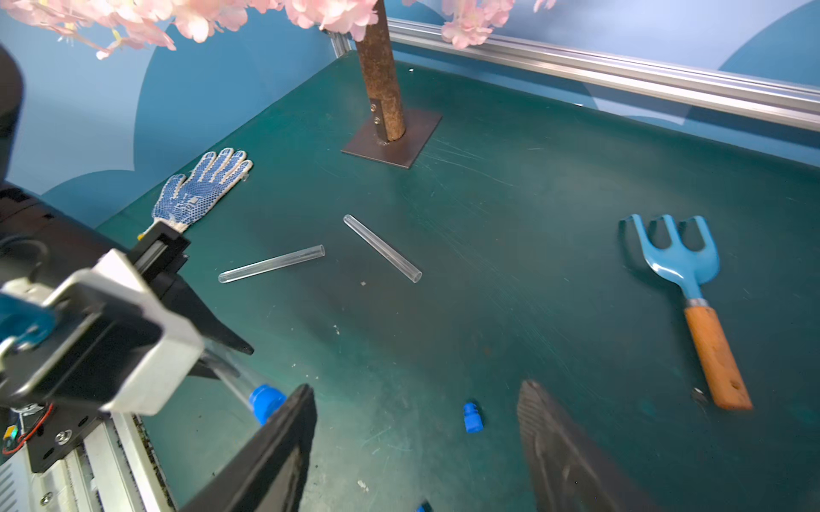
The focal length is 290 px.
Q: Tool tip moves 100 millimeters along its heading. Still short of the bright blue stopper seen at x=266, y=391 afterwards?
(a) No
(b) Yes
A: a
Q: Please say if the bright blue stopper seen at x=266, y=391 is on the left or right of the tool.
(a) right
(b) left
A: b
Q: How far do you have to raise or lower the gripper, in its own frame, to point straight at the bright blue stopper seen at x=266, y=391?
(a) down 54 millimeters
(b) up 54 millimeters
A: a
